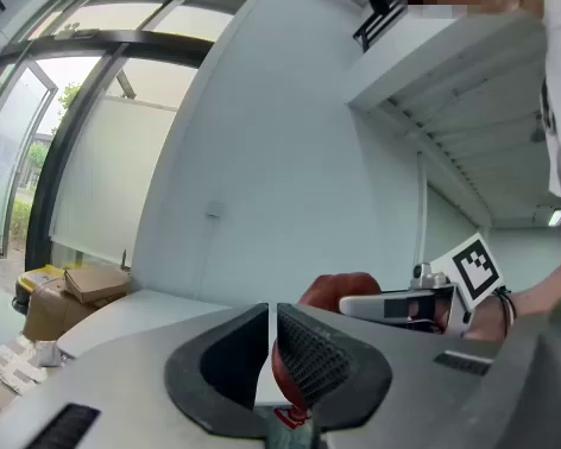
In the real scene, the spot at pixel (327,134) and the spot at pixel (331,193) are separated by 17.2 inches, point to point.
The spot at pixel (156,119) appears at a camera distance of 42.0 inches.
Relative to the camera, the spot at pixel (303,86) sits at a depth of 45.3 inches.
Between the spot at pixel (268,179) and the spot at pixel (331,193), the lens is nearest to the spot at pixel (268,179).
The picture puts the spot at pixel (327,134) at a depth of 47.4 inches.
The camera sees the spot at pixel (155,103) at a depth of 41.7 inches.
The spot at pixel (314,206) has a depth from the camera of 44.7 inches.
